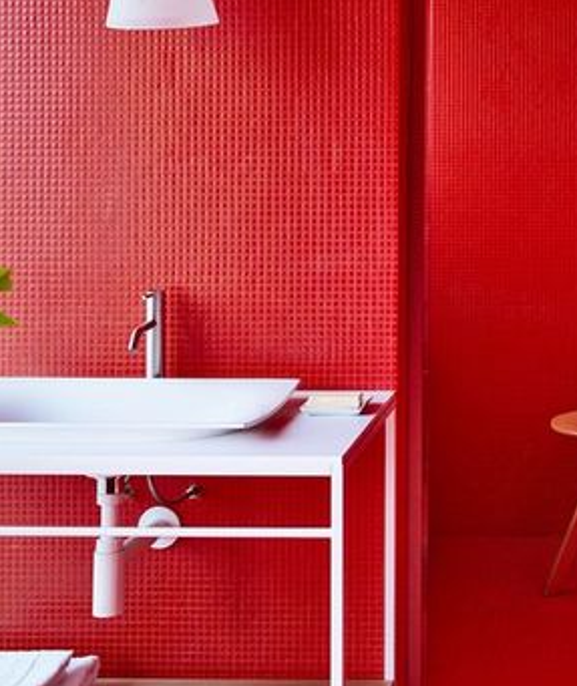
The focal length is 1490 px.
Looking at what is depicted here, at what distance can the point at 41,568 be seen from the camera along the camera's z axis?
370 centimetres

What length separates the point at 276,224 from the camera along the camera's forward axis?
3.60 metres

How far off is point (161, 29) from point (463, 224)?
2311 millimetres

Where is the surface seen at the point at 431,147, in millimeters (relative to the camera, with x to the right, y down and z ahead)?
(530, -724, 5523)

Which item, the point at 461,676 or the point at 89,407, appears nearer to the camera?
the point at 89,407

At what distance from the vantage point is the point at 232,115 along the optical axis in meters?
3.60

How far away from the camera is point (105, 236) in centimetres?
365

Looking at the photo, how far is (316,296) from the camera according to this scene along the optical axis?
3.59 meters

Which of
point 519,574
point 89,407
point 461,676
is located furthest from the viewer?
point 519,574

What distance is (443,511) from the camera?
217 inches

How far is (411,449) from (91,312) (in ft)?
2.83

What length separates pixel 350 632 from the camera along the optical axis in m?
3.58

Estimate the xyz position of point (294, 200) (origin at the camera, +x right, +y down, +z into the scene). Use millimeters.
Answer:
(15, -343, 3593)

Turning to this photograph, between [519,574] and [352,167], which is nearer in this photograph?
[352,167]

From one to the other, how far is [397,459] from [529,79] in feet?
7.51

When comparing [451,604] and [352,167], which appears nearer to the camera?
[352,167]

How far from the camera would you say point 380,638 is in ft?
11.8

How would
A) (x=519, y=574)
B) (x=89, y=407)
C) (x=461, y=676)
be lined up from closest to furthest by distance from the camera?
(x=89, y=407), (x=461, y=676), (x=519, y=574)

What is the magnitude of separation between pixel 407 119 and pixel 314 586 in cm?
116

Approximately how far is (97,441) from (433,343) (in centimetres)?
285

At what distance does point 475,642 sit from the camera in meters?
4.50

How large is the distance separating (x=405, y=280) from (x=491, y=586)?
1718mm

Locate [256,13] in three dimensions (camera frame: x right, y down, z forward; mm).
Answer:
(-77, -790, 3582)
